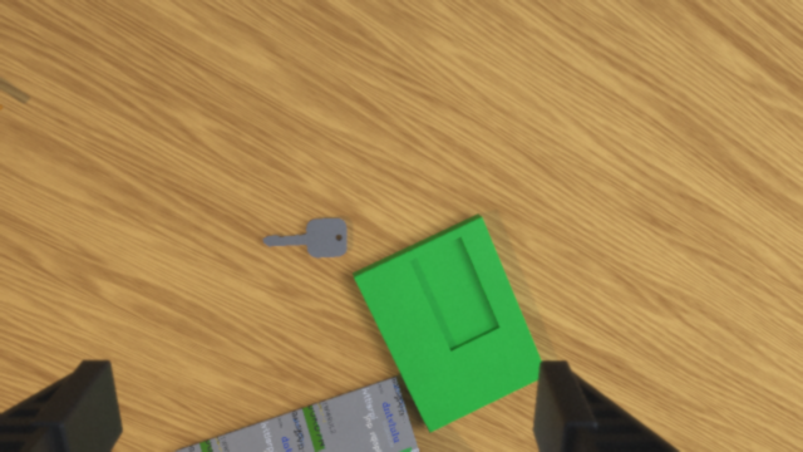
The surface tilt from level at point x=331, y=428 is 21°.
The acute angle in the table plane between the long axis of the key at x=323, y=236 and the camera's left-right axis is 0°.
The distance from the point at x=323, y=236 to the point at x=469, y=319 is 11 centimetres.
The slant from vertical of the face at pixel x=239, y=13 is 90°.
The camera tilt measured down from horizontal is 74°.
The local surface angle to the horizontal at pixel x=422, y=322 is 0°.
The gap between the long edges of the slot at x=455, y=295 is 3 centimetres.
